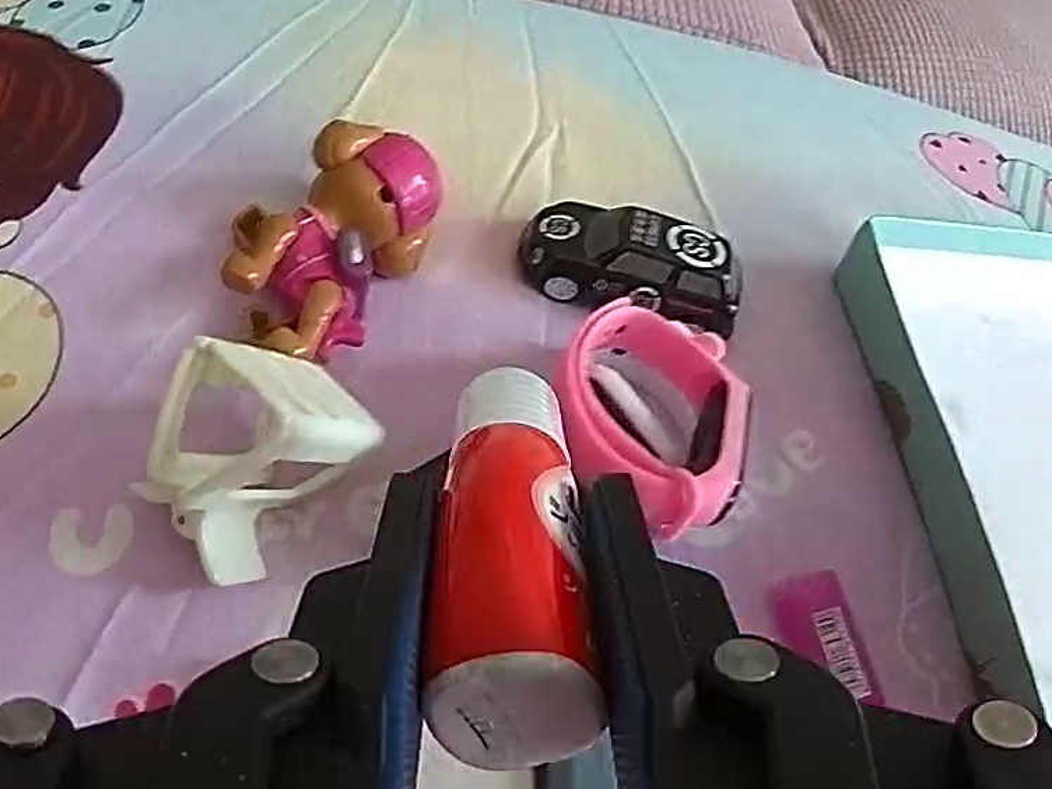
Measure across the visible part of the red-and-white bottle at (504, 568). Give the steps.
Actual size ≈ 1.9 cm
Opposite edges: (431, 579), (581, 558)
Size in the image = √((581 - 431)² + (579 - 558)²) = 151 px
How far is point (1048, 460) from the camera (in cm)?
25.6
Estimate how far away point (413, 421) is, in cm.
22.8
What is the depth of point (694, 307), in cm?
26.0
